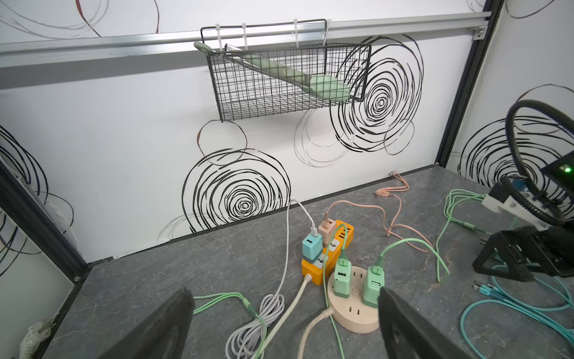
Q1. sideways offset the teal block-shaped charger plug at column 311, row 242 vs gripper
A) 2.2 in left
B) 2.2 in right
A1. B

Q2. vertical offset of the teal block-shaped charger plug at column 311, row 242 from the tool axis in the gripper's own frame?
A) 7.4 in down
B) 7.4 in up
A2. A

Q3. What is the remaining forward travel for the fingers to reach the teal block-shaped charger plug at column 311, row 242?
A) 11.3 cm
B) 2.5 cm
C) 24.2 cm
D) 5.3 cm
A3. C

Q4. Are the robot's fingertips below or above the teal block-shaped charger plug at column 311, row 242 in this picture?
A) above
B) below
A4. B

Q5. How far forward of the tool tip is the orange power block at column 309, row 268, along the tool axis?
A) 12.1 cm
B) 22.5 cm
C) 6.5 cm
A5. B

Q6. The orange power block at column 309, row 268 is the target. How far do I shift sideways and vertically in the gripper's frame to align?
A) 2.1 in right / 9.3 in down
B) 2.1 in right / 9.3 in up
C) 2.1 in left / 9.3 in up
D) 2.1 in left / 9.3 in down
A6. A

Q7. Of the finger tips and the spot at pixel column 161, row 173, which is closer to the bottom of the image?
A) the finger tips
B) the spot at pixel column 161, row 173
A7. A

